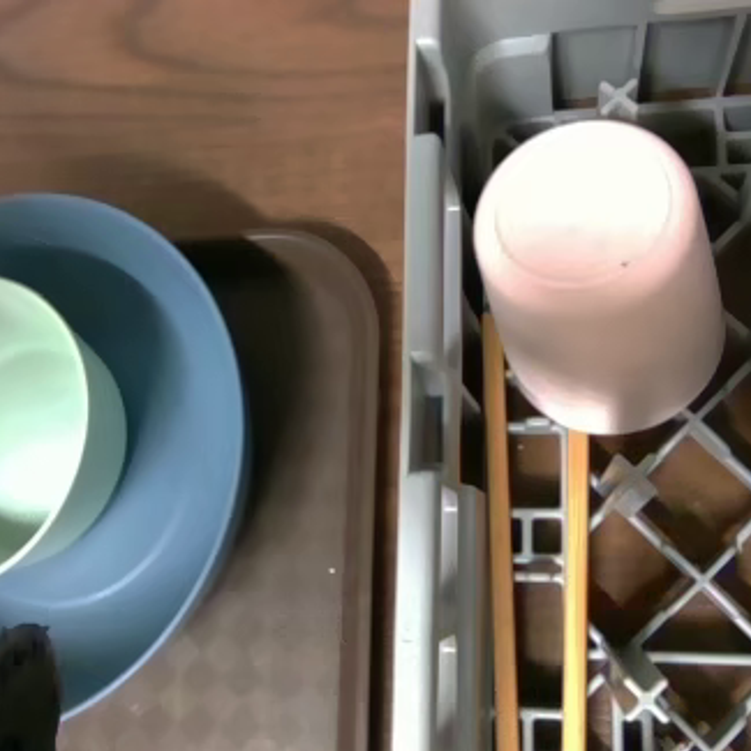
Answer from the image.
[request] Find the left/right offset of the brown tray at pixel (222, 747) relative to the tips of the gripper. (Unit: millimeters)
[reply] 73 millimeters left
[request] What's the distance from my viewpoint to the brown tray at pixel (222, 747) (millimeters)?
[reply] 283 millimeters
